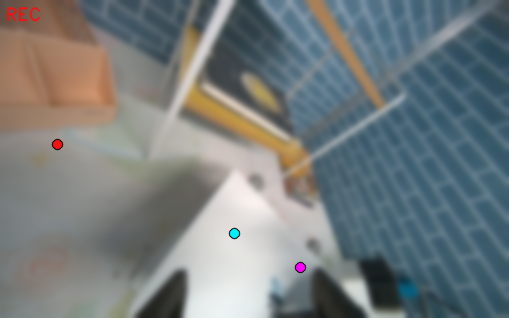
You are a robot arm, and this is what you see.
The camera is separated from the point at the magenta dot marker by 30.4 centimetres.
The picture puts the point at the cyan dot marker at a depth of 24.4 centimetres.
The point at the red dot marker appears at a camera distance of 26.3 centimetres.
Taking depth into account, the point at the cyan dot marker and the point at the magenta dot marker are 14.6 centimetres apart.
